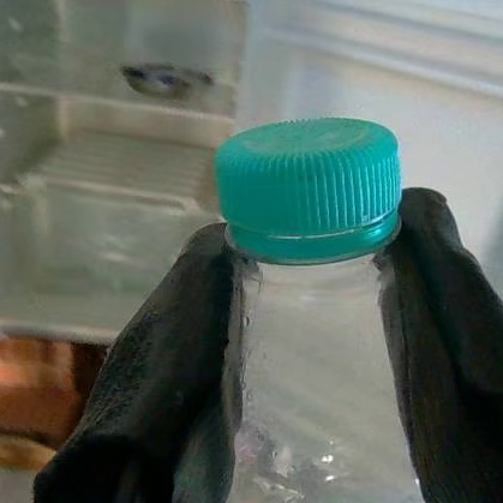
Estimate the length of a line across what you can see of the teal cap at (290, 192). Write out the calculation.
Real size ≈ 2.8 cm
Opposite edges: (219, 198), (402, 185)
Size in the image = √((402 - 219)² + (198 - 185)²) = 183 px
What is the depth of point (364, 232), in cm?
7.2
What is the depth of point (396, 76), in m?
0.478
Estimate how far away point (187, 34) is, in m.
0.916
